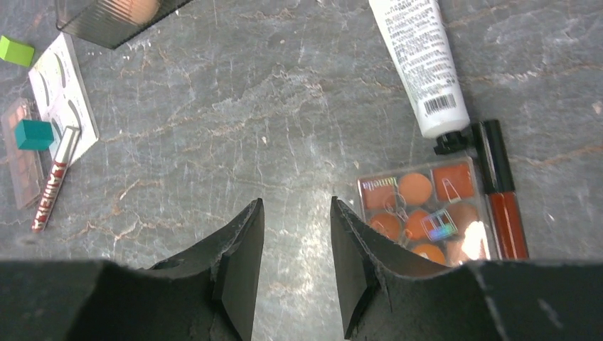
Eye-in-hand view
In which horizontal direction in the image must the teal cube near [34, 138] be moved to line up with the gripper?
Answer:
right
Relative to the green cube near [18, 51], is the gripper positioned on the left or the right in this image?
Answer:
right
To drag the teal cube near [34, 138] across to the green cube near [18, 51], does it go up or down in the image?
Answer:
up
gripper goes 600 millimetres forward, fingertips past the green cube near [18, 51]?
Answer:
Yes.
